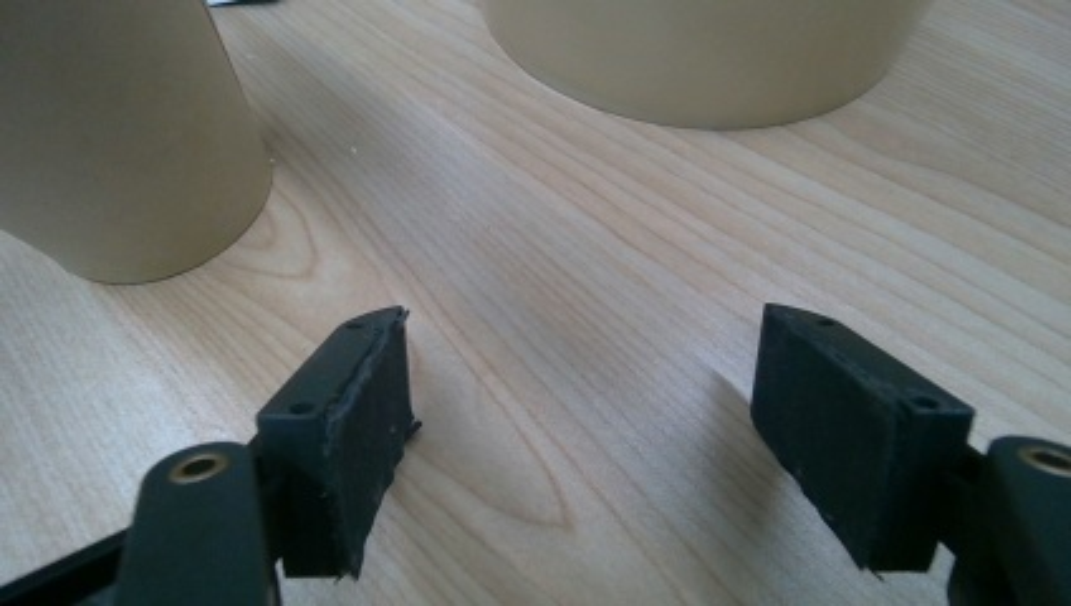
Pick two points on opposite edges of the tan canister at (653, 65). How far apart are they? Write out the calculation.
Real size ≈ 10.2 cm
Endpoints: (521, 65), (892, 65)
Apparent size = 892 - 521 = 371 px
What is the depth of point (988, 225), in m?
0.129
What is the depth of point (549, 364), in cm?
11.1
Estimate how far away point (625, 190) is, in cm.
13.5
